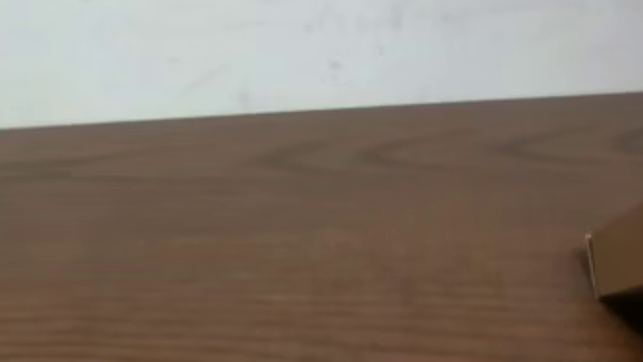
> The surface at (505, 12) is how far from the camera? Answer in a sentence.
From the viewpoint of this photo, the surface at (505, 12) is 0.574 metres away.
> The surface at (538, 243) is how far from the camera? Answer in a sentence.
From the viewpoint of this photo, the surface at (538, 243) is 0.420 metres away.
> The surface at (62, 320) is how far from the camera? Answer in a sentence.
From the viewpoint of this photo, the surface at (62, 320) is 0.367 metres away.
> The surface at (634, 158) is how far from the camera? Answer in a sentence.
From the viewpoint of this photo, the surface at (634, 158) is 0.512 metres away.
